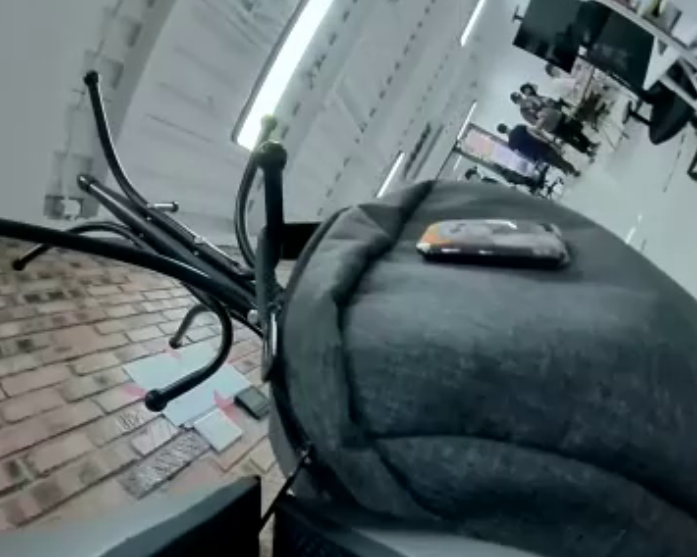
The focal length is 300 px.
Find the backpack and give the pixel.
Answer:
(535, 408)

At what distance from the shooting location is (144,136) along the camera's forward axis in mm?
1451

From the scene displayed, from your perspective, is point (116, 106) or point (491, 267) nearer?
point (491, 267)

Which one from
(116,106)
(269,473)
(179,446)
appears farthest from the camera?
(116,106)

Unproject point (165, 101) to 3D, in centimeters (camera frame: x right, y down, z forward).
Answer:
(-99.7, -110.5, 146.0)

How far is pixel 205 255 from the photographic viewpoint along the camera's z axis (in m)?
0.27

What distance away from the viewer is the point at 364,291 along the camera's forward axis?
4.39 inches

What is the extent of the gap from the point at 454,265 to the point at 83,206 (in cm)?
177.9

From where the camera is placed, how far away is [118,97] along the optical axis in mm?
1169

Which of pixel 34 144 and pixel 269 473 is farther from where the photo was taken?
pixel 34 144

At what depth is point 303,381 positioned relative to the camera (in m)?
0.09

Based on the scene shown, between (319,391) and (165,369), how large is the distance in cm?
74.1

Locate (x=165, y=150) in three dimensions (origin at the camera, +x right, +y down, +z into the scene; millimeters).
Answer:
(-1100, -870, 1631)

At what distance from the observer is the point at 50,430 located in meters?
0.31

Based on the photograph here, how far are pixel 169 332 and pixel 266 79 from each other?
1.56 m

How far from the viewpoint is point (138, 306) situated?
79.6cm

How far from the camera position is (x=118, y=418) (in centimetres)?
43.0

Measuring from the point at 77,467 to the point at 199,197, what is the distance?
84.32 inches
